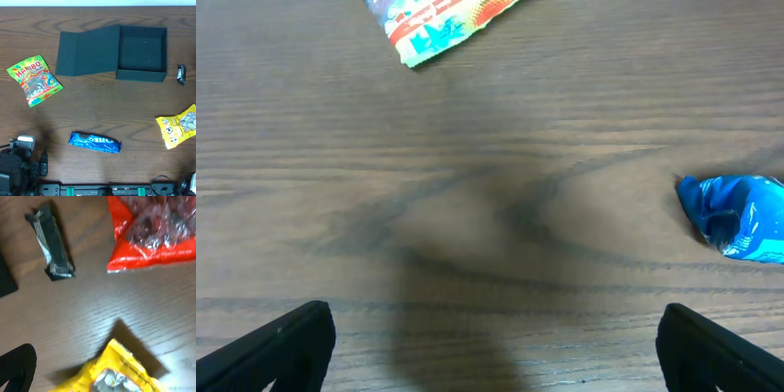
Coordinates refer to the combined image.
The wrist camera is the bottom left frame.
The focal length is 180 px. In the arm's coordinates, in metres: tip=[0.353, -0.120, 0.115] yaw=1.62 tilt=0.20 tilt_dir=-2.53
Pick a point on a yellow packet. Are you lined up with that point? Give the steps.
Yellow packet: at (110, 376)
Going straight down, the gripper lands at: (132, 295)
Offset right in the image ≈ -0.023 m
Offset up in the image ≈ -0.099 m
Image right, in the arm's axes = (cos(yaw), sin(yaw)) = (cos(1.62), sin(1.62)) = (-0.049, 0.999)
Image up, in the arm's axes = (-sin(yaw), cos(yaw)) = (-0.999, -0.049)
Move = offset right · image right + offset up · image up = -0.023 · (-0.049, 0.999) + (-0.099) · (-0.999, -0.049) = (0.100, -0.018) m
Goal = tip + move = (0.353, -0.120) + (0.100, -0.018) = (0.453, -0.138) m
Distance to move = √(0.100² + (-0.018)²) = 0.102 m
Lined up (within 0.02 m)? 0.102 ≥ 0.02, so no
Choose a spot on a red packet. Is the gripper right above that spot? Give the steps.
Red packet: at (162, 231)
Going straight down, the gripper lands at: (132, 295)
Offset right in the image ≈ 0.028 m
Offset up in the image ≈ 0.071 m
Image right, in the arm's axes = (cos(yaw), sin(yaw)) = (cos(1.62), sin(1.62)) = (-0.049, 0.999)
Image up, in the arm's axes = (-sin(yaw), cos(yaw)) = (-0.999, -0.049)
Move = offset right · image right + offset up · image up = 0.028 · (-0.049, 0.999) + 0.071 · (-0.999, -0.049) = (-0.072, 0.024) m
Goal = tip + move = (0.353, -0.120) + (-0.072, 0.024) = (0.281, -0.096) m
Distance to move = √((-0.072)² + 0.024²) = 0.076 m
Lined up (within 0.02 m)? 0.076 ≥ 0.02, so no
